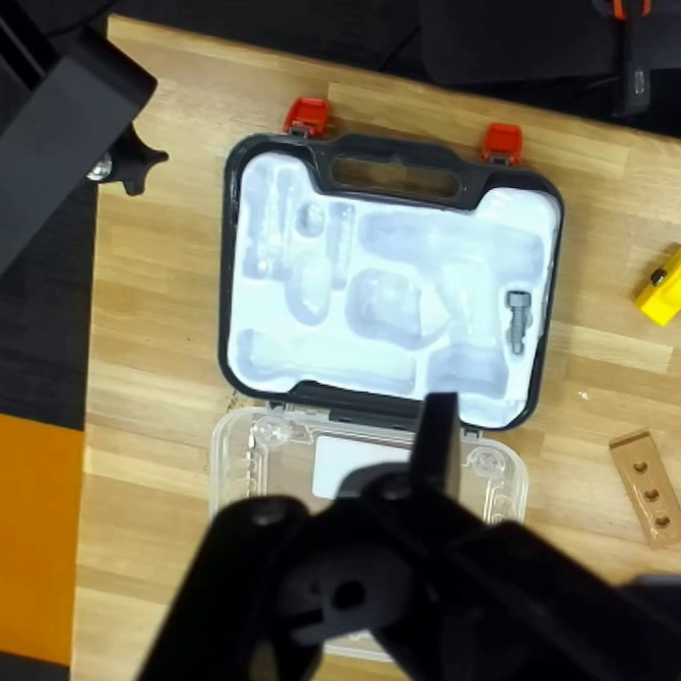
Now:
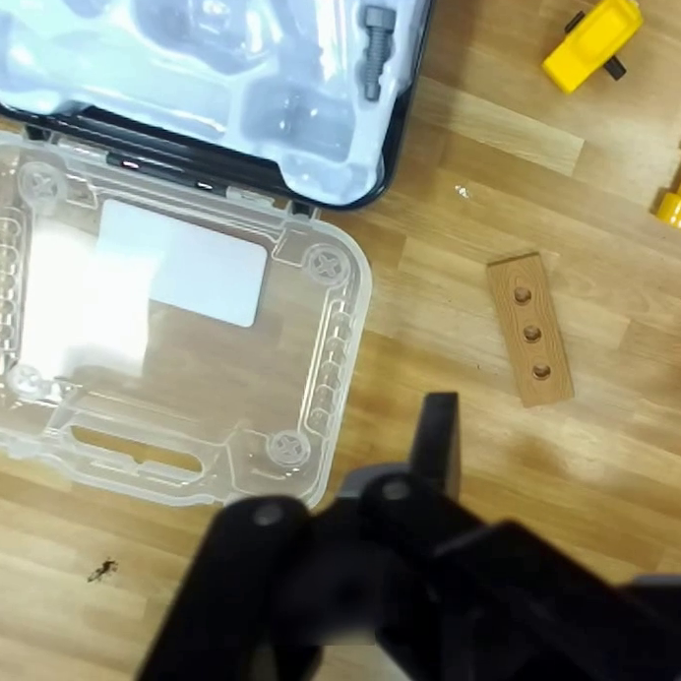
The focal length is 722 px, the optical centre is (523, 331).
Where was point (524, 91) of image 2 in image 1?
[622, 319]
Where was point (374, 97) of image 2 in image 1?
[520, 352]
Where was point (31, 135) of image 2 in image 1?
[274, 406]
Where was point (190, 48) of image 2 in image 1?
[384, 335]
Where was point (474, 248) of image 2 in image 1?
[598, 435]
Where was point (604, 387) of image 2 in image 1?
out of view
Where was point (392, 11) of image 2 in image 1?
[527, 293]
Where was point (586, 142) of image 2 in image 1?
[674, 348]
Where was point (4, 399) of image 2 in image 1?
hidden
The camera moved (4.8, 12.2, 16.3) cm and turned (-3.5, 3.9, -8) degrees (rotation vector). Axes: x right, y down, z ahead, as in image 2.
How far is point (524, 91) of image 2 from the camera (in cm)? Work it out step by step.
Match in image 1: (622, 319)
Lens distortion: small
With the camera's turn undone = (622, 319) rotated by (3.5, -3.9, 8) degrees = (576, 286)
Parallax in y = 286 - 91 = 195 px
Pixels from centre = 286 - 331 = -45 px
Depth = (focal length * move down - pixels from centre * move ahead) / parallax = (722 * 12.2 - (-45) * 16.3) / 195 = (8808.4 - (-733.5)) / 195 = 9541.9 / 195 = 48.9 cm
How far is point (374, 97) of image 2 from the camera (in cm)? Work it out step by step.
Match in image 1: (520, 352)
Lens distortion: small
With the camera's turn undone = (520, 352) rotated by (3.5, -3.9, 8) degrees = (471, 304)
Parallax in y = 304 - 97 = 207 px
Pixels from centre = 304 - 331 = -27 px
Depth = (focal length * move down - pixels from centre * move ahead) / parallax = (722 * 12.2 - (-27) * 16.3) / 207 = (8808.4 - (-440.1)) / 207 = 9248.5 / 207 = 44.7 cm
